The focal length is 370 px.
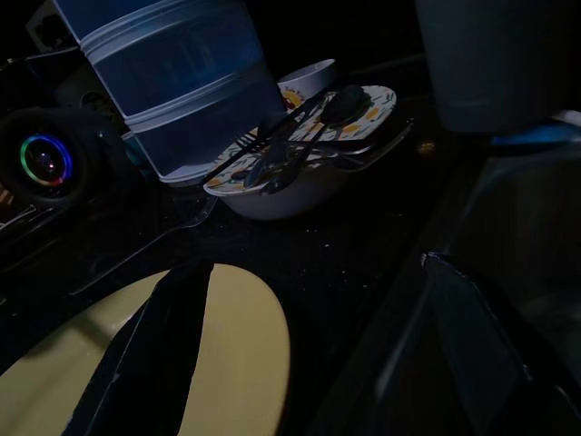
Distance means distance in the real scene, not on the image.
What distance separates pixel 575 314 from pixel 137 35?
21.81 inches

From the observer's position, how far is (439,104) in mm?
338

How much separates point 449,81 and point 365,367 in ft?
0.799

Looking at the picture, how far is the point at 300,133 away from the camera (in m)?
0.327

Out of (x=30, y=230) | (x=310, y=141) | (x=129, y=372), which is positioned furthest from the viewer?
(x=30, y=230)

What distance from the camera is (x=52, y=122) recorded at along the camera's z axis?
50.8cm

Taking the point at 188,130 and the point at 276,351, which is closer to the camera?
the point at 276,351

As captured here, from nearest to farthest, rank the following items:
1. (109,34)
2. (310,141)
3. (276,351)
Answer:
(276,351), (310,141), (109,34)

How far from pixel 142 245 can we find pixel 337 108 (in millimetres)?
253

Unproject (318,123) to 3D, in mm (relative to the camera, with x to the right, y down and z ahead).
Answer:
(28, -78, 337)

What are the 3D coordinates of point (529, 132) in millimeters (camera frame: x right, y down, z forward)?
(214, -66, 323)

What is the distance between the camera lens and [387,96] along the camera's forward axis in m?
0.323

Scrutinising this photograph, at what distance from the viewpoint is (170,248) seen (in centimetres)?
37.2

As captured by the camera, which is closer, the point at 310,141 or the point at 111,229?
the point at 310,141

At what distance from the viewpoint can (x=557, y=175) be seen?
30.4 centimetres

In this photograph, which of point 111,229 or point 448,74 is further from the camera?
point 111,229

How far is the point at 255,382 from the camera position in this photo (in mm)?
178

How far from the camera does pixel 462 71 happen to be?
0.985ft

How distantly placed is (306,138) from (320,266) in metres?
0.113

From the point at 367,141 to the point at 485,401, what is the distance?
0.664 feet

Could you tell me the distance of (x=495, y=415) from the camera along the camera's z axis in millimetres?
70

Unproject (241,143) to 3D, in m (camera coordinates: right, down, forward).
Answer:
(-0.045, -0.063, 0.364)

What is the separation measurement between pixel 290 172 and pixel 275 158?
3.9 cm
